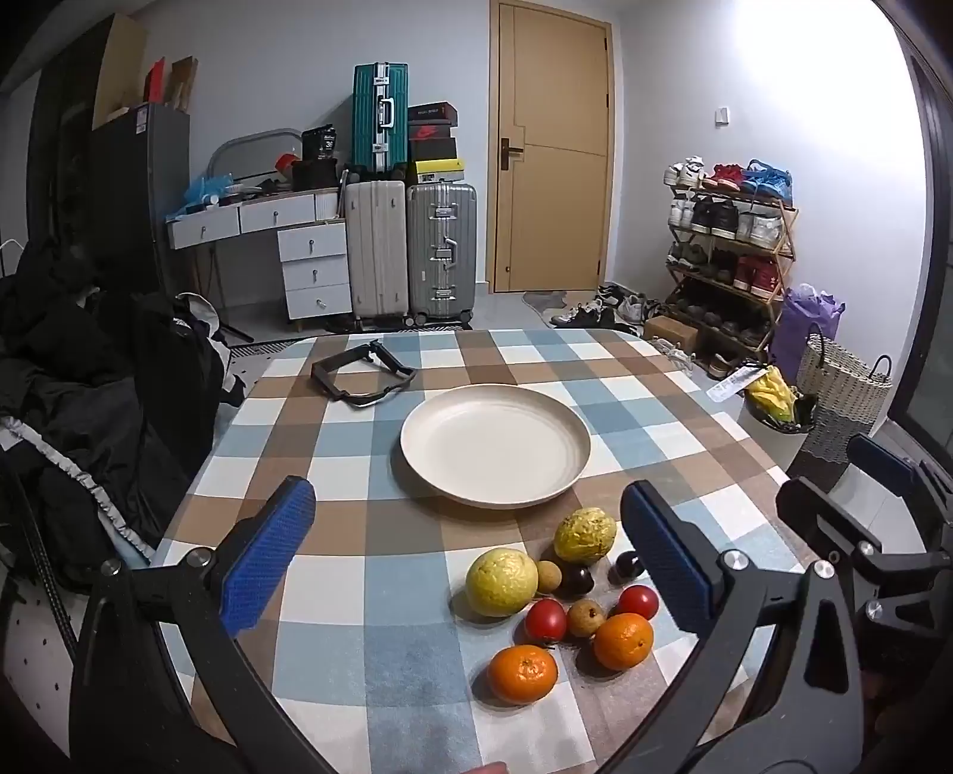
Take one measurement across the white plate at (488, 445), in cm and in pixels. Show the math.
Actual span ~ 19.4 cm
Opposite edges: (401, 446), (590, 446)
Apparent span = 590 - 401 = 189 px
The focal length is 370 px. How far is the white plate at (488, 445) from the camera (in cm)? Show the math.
Distance from the camera = focal length * actual span / apparent span = 370 * 19.4 / 189 = 38.0 cm
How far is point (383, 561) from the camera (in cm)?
25.9
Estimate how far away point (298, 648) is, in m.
0.180
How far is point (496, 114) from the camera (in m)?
1.878
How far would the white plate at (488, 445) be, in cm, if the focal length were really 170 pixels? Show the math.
Distance from the camera = focal length * actual span / apparent span = 170 * 19.4 / 189 = 17.4 cm
